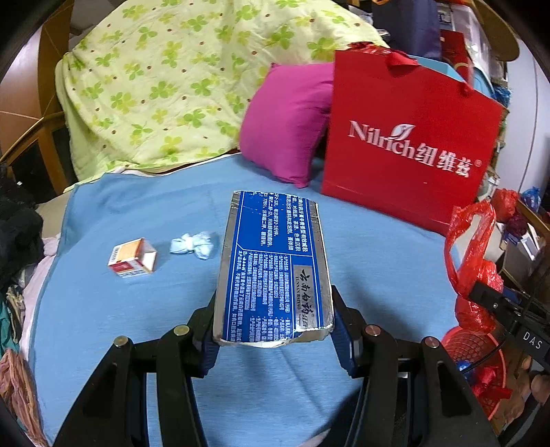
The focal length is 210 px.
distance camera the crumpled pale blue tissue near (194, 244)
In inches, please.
Approximately 13.2 inches.
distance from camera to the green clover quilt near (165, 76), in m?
The depth is 0.660 metres.
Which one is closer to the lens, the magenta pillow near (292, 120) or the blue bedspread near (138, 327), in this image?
The blue bedspread, it seems.
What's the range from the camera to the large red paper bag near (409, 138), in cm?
I'd estimate 27.7 centimetres.
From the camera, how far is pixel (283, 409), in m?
0.174 metres, roughly.
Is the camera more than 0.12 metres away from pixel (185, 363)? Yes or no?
no
